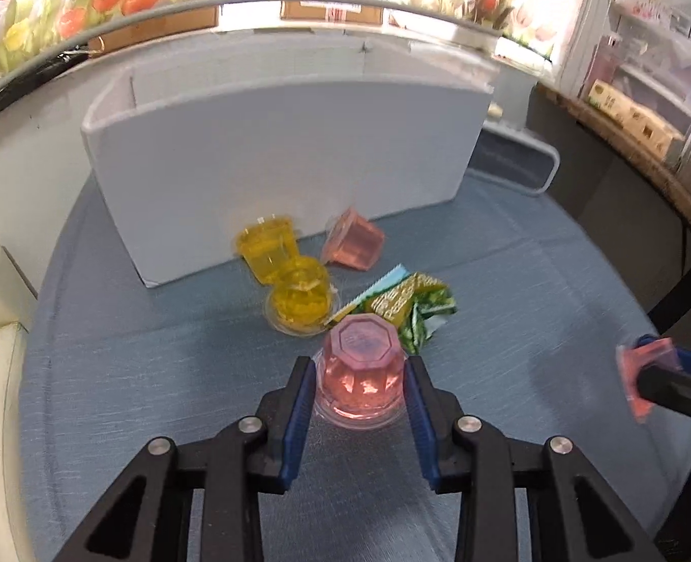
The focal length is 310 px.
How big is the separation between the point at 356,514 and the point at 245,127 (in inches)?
7.95

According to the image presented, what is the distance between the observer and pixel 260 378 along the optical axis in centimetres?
16.0

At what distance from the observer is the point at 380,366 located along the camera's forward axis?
0.349 ft

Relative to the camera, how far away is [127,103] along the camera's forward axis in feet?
0.664

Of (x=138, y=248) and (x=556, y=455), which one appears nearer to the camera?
(x=556, y=455)

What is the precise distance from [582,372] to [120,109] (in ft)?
1.364

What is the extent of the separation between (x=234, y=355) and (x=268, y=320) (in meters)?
0.030

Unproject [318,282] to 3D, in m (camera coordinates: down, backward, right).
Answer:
(0.001, -0.175, -0.015)

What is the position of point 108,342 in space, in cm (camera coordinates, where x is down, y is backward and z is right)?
(3.9, -15.6, -15.4)

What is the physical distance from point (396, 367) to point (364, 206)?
0.154m

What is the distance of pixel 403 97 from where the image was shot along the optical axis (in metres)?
0.175

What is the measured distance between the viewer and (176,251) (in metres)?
0.179

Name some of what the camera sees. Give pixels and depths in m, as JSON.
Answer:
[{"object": "yellow jelly cup", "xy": [300, 300], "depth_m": 0.177}, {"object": "pink jelly cup", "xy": [360, 369], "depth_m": 0.105}, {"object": "white box", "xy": [284, 161], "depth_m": 0.173}, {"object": "crumpled green snack packet", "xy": [407, 303], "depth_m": 0.164}]

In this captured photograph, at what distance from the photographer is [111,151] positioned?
0.369 feet

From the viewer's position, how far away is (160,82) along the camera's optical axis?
0.234 metres

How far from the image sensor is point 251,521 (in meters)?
0.050

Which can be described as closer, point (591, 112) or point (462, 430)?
point (462, 430)

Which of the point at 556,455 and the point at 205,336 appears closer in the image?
the point at 556,455
